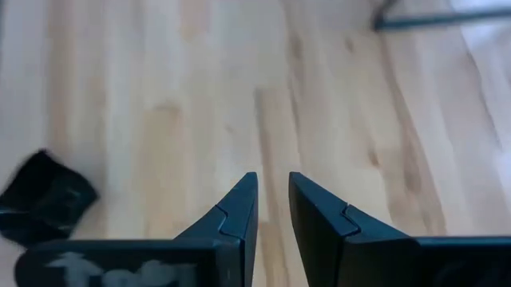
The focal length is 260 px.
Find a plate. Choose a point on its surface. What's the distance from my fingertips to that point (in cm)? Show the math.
Where the fingertips would meet: at (279, 185), depth ≈ 10.9 cm
Plate: at (44, 208), depth ≈ 28.1 cm
Forward = object depth − fingertip depth = 28.1 − 10.9 = 17.2 cm
Right of the fingertips ≈ -24.1 cm
Down from the fingertips ≈ 5.5 cm
Straight-line distance = √(forward² + right² + down²) = √(17.2² + (-24.1)² + 5.5²) = 30.1 cm
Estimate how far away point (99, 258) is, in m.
0.035
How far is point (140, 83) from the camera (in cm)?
31.4
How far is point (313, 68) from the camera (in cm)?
31.7
